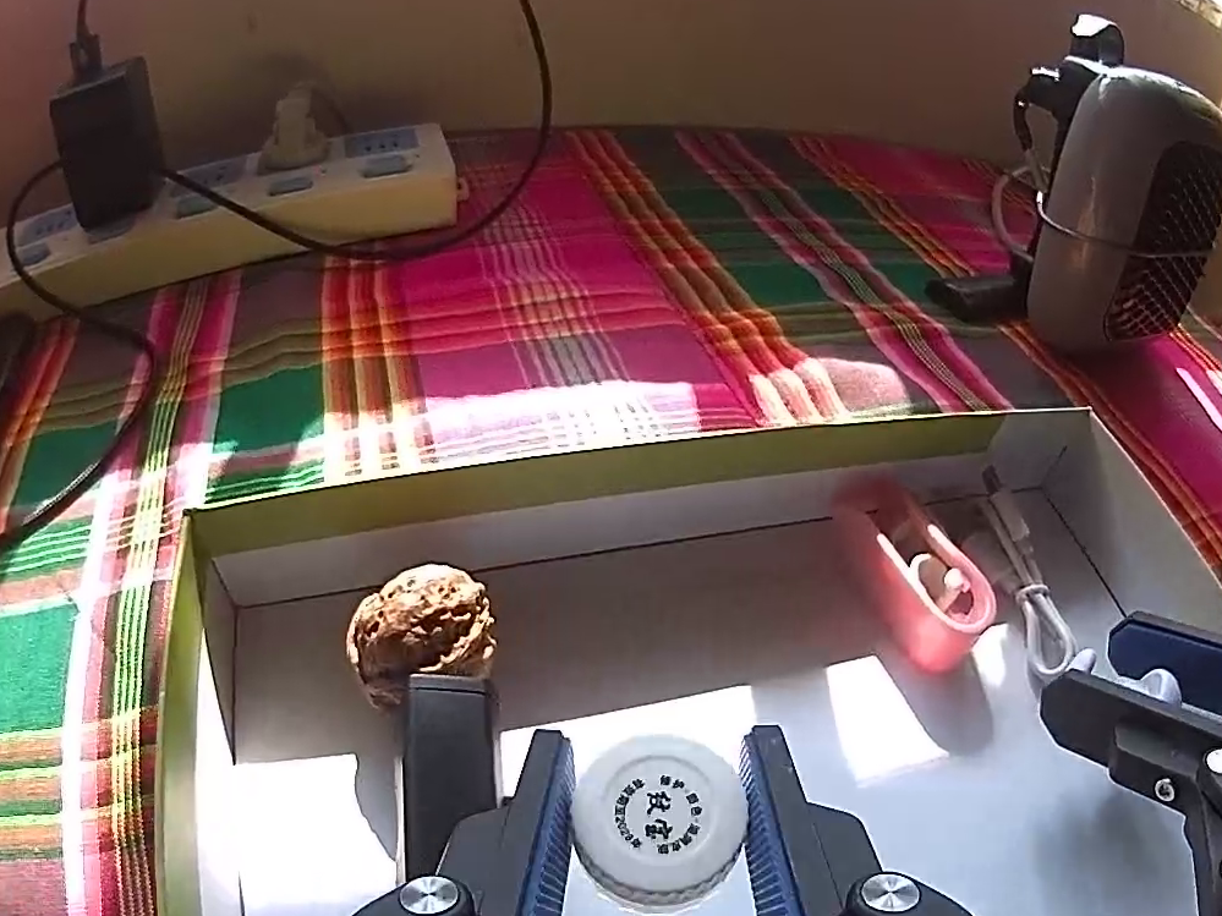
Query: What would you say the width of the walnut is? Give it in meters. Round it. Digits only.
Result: 0.02
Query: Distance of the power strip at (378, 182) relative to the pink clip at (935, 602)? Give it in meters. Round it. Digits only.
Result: 0.26
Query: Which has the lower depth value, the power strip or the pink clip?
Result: pink clip
